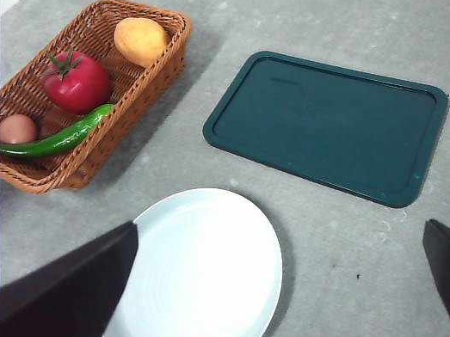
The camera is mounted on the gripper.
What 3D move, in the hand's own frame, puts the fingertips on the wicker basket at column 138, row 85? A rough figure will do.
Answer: The TCP reaches the wicker basket at column 138, row 85 after a tool-frame translation of 17 cm left, 4 cm down and 36 cm forward.
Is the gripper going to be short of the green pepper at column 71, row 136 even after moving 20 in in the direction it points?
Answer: No
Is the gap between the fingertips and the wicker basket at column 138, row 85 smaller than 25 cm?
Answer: No
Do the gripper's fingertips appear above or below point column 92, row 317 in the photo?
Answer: In the photo, the gripper's fingertips are above point column 92, row 317.
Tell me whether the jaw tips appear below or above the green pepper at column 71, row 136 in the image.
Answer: In the image, the jaw tips are below the green pepper at column 71, row 136.
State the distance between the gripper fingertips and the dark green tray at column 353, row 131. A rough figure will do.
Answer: Around 34 cm to the dark green tray at column 353, row 131.
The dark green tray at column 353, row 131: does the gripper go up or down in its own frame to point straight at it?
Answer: In the gripper frame, pointing straight at the dark green tray at column 353, row 131 requires the gripper to move down.
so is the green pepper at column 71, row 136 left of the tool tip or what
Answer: Yes
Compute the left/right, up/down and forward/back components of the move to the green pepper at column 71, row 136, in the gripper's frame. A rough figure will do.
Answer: The fingertips will meet the green pepper at column 71, row 136 after a gripper-frame move of 25 cm left, 10 cm down and 34 cm forward.
